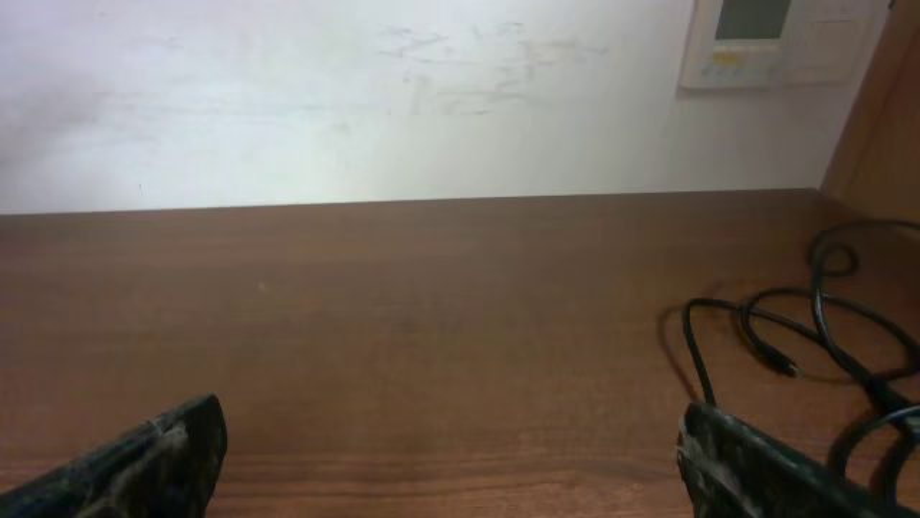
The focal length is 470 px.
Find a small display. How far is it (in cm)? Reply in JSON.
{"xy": [752, 20], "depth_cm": 54.1}
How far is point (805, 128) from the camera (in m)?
0.623
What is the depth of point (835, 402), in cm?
32.0
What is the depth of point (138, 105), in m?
0.545
